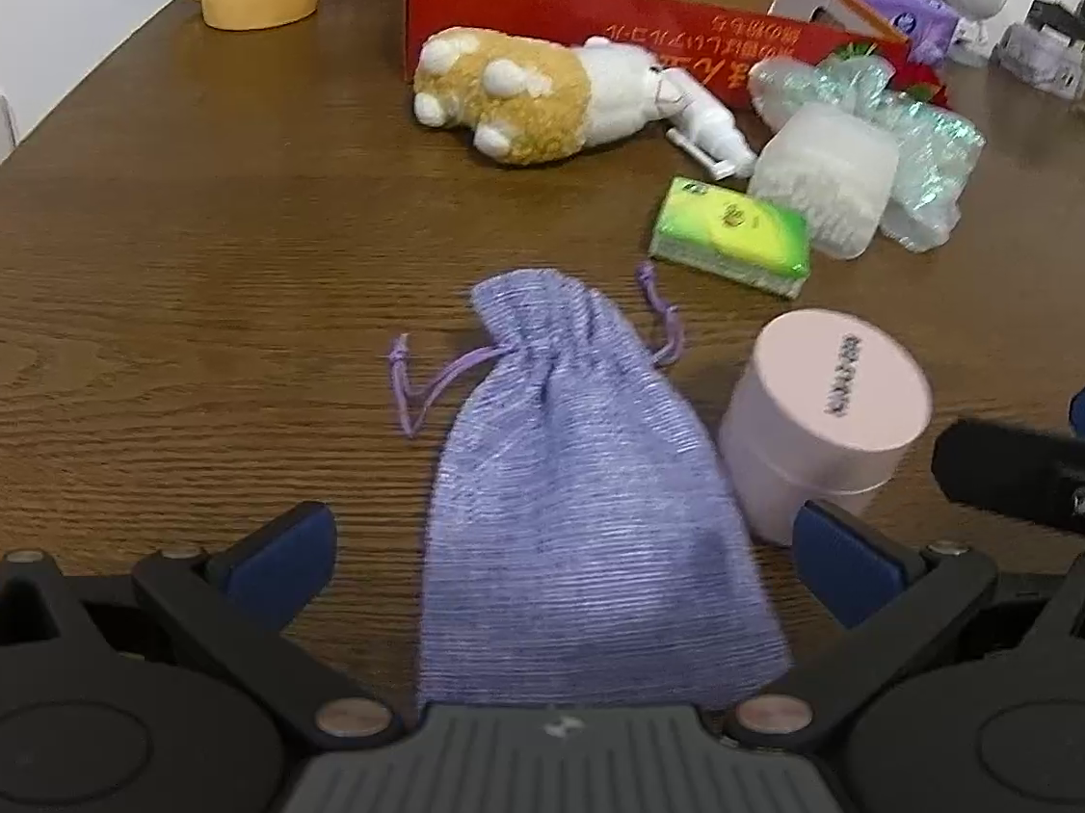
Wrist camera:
Q1. If the red cardboard box seen at (708,6) were pushed sideways toward the image's middle, would it go right or left?
Options: left | right
A1. left

Q2. Considering only the green packet seen at (708,227) and the lilac drawstring pouch, is the lilac drawstring pouch in the foreground or the background?
Options: the background | the foreground
A2. the foreground

Q3. If an object sitting exactly at the photo's centre swapped places with the green packet seen at (708,227), which way would that object move, left or right?
Options: left | right
A3. right

Q4. Would the green packet seen at (708,227) mostly fit inside a crop of the image's left half?
Options: no | yes
A4. no

